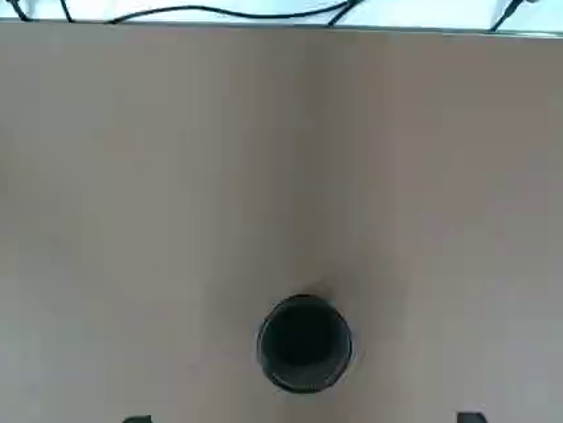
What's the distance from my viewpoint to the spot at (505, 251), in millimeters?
~567 mm.

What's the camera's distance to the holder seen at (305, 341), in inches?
~21.6 in.

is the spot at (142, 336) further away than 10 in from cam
Yes.

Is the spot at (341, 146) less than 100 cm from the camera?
Yes.

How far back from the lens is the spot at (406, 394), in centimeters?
~55.9 cm.

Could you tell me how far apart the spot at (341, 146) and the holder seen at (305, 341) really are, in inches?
~8.8 in.

